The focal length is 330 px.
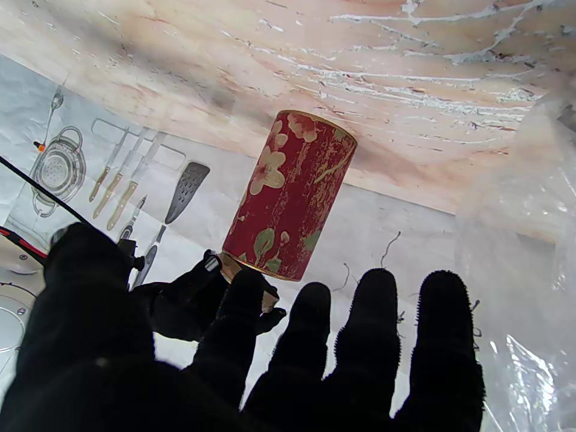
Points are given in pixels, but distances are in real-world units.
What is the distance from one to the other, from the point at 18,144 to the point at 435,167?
3.28m

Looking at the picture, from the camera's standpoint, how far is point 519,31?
149 mm

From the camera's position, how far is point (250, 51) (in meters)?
0.26

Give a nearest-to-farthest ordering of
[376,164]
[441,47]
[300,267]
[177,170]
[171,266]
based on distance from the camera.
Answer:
[441,47] → [300,267] → [376,164] → [171,266] → [177,170]

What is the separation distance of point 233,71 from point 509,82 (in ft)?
0.74

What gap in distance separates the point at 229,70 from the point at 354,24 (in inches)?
6.31

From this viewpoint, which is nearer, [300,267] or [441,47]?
[441,47]

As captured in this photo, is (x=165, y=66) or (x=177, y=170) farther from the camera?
(x=177, y=170)

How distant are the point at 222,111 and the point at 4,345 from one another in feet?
1.19

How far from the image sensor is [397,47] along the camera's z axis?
0.627 ft

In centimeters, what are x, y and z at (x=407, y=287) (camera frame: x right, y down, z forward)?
(19.0, 11.4, 53.3)

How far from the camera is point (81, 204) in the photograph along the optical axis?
0.97 metres

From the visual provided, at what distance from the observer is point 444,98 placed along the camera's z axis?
0.22 m

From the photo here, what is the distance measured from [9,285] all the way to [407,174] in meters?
0.45

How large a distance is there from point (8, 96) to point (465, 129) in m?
3.40

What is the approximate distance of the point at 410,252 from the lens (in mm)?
550

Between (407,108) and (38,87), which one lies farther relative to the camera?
(38,87)

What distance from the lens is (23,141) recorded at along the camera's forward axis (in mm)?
2591

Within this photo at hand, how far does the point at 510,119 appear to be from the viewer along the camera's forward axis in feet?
0.71

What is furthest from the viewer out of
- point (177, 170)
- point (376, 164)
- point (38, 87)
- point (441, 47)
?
point (38, 87)

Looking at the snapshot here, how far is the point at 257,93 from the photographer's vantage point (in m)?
0.34

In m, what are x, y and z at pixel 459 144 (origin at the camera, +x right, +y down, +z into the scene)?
(0.142, -0.059, 0.282)

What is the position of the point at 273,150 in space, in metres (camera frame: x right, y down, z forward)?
(-0.016, -0.069, 0.349)
